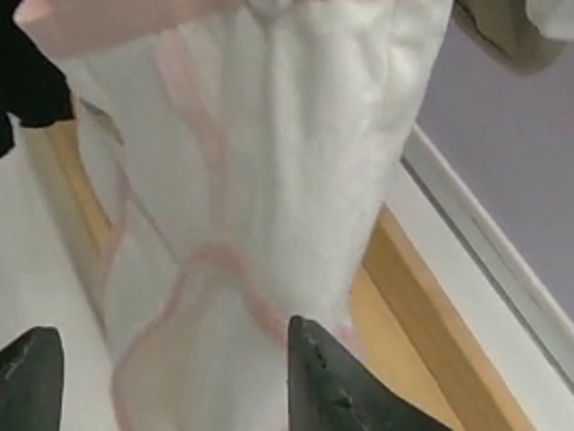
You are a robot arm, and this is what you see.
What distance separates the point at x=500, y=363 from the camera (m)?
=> That's 0.695 m.
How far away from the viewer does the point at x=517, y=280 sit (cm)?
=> I'd estimate 75.3 cm.
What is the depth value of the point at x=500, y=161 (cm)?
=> Its depth is about 76.7 cm.
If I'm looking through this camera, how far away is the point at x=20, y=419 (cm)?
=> Roughly 9.5 cm from the viewpoint.
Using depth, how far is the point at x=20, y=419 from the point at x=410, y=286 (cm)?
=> The distance is about 57.3 cm.
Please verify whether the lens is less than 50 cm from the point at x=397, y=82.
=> Yep.
